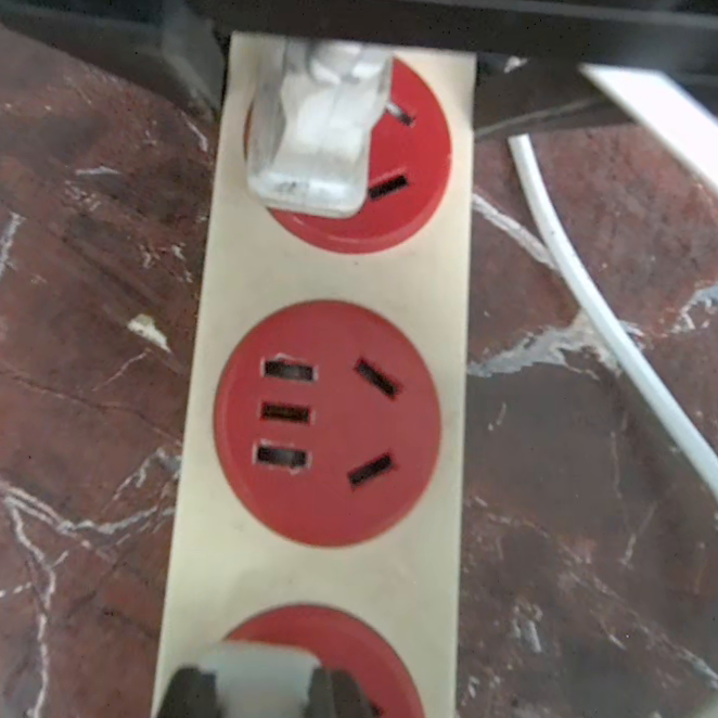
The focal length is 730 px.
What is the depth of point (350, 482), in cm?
11.8
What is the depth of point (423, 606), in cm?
11.6
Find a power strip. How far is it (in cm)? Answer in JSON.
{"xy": [245, 573], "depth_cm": 11.5}
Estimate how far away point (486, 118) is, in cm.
13.0
